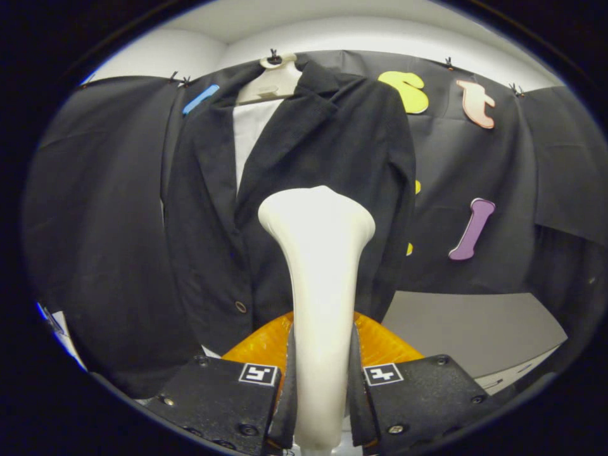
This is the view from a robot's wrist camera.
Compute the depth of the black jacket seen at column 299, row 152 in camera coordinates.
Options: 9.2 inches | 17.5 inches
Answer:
9.2 inches
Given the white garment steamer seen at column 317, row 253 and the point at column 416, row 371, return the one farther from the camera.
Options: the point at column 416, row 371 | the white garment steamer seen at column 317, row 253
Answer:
the white garment steamer seen at column 317, row 253
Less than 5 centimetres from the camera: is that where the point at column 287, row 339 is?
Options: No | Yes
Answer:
No
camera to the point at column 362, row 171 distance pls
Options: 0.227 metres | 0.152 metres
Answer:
0.227 metres
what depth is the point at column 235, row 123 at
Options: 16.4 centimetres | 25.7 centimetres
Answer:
25.7 centimetres
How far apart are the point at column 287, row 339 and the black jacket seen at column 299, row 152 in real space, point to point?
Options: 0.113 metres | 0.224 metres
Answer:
0.224 metres
